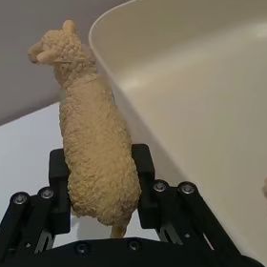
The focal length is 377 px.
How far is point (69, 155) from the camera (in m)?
0.16
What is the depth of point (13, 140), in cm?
35.1
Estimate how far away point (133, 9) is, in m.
0.35
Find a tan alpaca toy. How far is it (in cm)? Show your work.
Pixel: (88, 129)
Edges: (61, 137), (123, 120)
Size in the image = √((123 − 61)² + (137 − 120)²) = 64 px
Actual size ≈ 2.8 cm
Distance = focal length × actual size ÷ size in the image = 377 × 2.8 ÷ 64 = 16.5 cm
